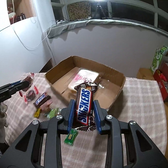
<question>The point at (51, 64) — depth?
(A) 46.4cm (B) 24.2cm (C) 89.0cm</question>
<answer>C</answer>
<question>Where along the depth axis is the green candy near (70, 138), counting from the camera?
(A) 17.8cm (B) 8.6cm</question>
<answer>A</answer>
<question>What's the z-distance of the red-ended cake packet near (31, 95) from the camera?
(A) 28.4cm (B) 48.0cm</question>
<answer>A</answer>
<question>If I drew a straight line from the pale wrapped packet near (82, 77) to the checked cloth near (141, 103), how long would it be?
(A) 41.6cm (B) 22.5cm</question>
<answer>B</answer>
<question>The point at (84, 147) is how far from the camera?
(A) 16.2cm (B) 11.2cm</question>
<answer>A</answer>
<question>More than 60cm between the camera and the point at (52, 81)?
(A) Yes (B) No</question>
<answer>B</answer>
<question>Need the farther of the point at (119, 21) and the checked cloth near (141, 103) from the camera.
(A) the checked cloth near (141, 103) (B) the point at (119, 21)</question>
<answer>B</answer>
